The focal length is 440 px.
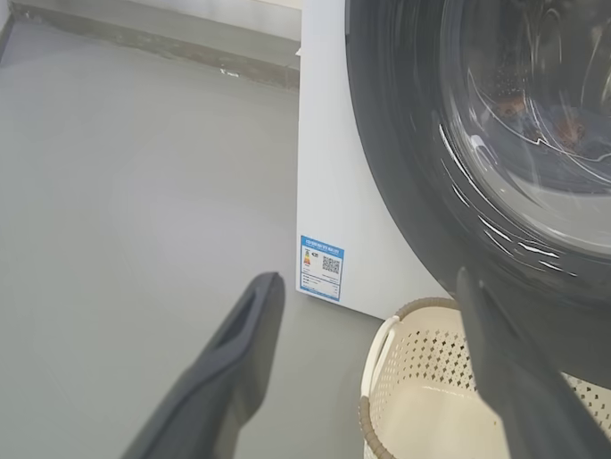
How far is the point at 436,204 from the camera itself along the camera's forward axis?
0.438 metres

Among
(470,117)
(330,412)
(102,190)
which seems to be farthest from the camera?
(102,190)

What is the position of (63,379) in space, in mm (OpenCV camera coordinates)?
(-286, 179, 581)

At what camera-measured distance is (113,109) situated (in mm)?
1135

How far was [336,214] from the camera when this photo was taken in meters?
0.548

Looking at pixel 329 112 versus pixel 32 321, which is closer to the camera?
pixel 329 112

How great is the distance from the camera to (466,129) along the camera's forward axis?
16.36 inches

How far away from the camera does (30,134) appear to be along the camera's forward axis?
3.373ft

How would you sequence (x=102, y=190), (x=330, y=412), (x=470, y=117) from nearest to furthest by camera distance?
(x=470, y=117)
(x=330, y=412)
(x=102, y=190)

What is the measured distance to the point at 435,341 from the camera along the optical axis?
0.537 meters

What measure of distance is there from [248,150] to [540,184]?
2.316 ft

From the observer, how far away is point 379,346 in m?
0.455

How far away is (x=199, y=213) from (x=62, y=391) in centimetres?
35.4

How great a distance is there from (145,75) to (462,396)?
46.58 inches

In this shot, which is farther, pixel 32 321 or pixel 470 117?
pixel 32 321

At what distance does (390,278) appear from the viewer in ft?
1.879

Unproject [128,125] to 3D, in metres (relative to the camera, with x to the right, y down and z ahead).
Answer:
(-0.405, -0.243, 1.080)

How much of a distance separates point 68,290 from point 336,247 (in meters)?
0.398

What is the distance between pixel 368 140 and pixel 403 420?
348 mm

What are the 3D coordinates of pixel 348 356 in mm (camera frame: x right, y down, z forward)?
(60, 174, 603)

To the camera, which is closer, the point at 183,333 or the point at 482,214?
the point at 482,214

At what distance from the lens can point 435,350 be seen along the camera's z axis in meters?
0.543

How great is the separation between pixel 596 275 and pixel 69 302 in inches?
26.63
